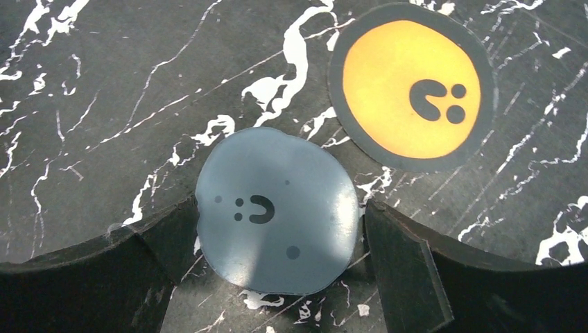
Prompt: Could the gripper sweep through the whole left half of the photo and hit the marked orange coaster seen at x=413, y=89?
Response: no

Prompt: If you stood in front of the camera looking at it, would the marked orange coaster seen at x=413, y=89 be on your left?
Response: yes

